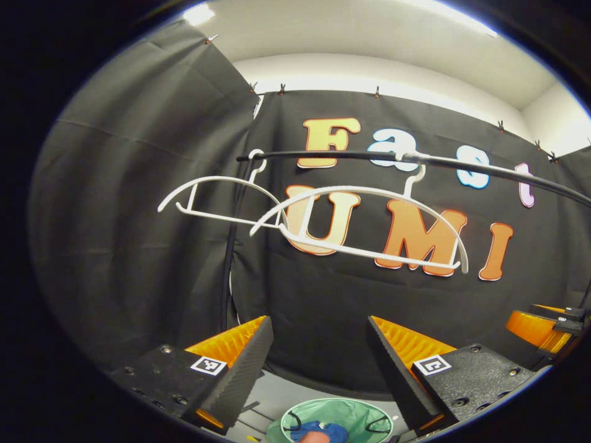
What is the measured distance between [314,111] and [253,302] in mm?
1102

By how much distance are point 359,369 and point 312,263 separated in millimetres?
703

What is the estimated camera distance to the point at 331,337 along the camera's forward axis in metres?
0.736

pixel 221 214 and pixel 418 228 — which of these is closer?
pixel 418 228

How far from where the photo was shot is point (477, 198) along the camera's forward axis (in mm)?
547

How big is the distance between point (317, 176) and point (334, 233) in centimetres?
26.7

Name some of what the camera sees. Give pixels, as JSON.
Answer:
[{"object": "black cloth", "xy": [130, 245]}, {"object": "dark curved rail", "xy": [485, 170]}]

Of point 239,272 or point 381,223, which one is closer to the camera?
point 381,223

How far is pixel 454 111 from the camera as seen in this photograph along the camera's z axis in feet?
1.959

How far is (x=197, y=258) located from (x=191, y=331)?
412mm

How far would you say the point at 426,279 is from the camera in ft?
2.035

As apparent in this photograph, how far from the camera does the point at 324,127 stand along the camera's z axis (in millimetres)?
774

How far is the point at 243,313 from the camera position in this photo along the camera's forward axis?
922mm

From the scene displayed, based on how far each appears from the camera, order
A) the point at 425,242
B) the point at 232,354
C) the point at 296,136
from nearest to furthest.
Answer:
1. the point at 232,354
2. the point at 425,242
3. the point at 296,136

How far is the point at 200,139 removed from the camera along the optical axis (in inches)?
27.35

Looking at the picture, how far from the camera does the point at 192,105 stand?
0.580 m

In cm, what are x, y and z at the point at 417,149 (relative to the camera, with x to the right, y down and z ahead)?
(47.7, -33.9, 63.9)

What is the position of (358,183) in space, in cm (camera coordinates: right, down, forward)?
(23.7, -16.8, 71.2)
